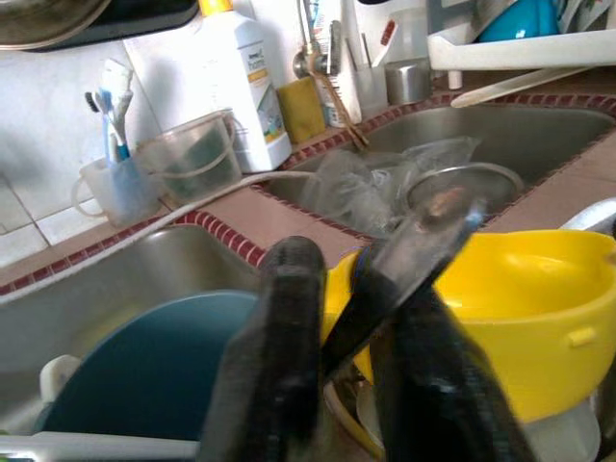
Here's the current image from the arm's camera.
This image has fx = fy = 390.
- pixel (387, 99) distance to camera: 70cm
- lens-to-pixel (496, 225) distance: 31cm
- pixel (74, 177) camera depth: 50cm
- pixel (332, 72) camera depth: 58cm
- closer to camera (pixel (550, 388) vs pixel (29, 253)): Pixel (550, 388)
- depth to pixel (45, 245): 50cm
